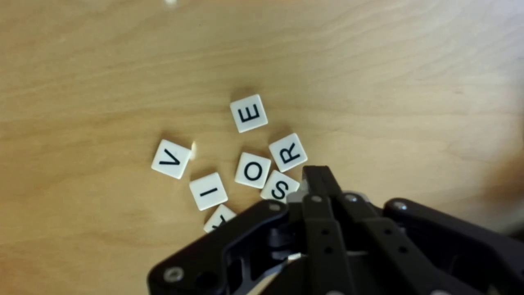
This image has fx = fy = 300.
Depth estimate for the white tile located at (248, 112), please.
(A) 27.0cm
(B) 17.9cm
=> (B)
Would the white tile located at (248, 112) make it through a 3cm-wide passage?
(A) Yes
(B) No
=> (A)
